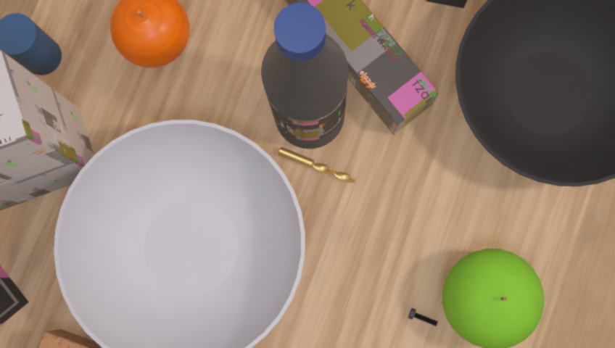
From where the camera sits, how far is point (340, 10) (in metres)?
0.670

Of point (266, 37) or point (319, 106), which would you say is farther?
point (266, 37)

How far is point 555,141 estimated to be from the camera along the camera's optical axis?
0.686 m

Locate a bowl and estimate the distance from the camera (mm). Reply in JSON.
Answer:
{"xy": [542, 87], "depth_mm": 694}

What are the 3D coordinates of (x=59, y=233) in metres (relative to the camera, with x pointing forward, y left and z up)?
(0.633, 0.191, -0.046)

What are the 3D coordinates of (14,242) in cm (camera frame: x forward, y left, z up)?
(69.1, 24.7, -5.8)

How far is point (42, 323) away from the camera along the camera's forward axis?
2.234 feet

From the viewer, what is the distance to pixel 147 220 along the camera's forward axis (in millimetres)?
686

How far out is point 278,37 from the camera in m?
0.471

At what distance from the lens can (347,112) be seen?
2.295ft

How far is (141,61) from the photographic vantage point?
67.1cm

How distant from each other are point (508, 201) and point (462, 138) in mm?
66

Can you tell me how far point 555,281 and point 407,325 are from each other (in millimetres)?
127

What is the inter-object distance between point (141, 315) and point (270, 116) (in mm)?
197

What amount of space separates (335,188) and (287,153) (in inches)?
1.97

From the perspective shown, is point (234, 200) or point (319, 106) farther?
point (234, 200)

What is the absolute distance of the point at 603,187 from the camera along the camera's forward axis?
1432 mm
